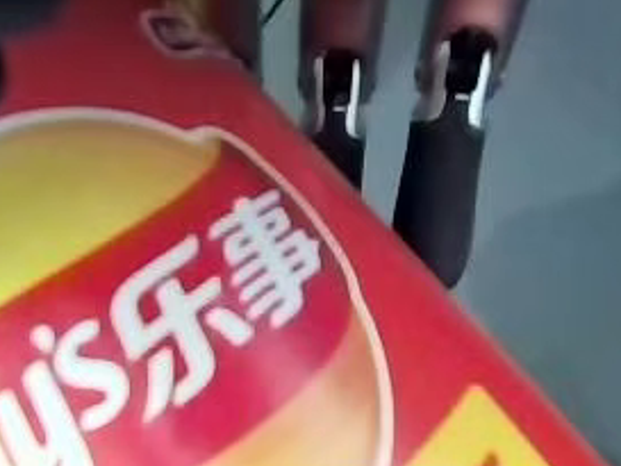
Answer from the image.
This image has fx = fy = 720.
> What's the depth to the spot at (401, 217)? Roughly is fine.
131 mm
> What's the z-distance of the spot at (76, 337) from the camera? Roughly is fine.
70 mm
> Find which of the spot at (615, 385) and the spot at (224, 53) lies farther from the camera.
the spot at (615, 385)
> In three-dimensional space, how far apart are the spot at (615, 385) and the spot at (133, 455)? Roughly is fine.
191 mm
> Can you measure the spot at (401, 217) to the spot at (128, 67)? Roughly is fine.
64 mm
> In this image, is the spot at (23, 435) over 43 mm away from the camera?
yes
